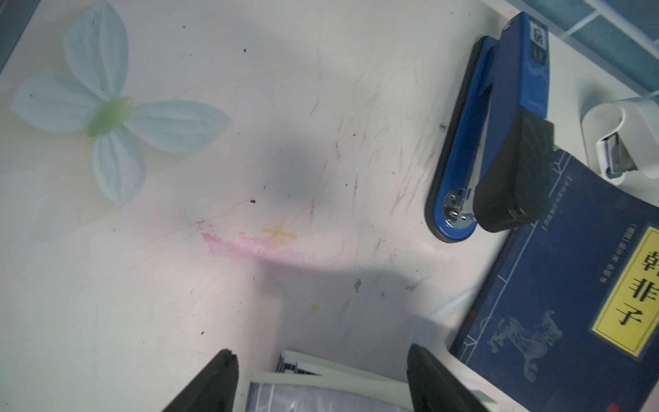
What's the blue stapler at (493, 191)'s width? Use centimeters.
6.8 cm wide.
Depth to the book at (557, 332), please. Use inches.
7.1 in from the camera.
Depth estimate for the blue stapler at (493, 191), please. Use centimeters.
Around 12.9 cm.
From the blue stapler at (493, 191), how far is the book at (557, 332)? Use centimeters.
About 14.0 cm.
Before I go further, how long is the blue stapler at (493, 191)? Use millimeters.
It measures roughly 140 mm.
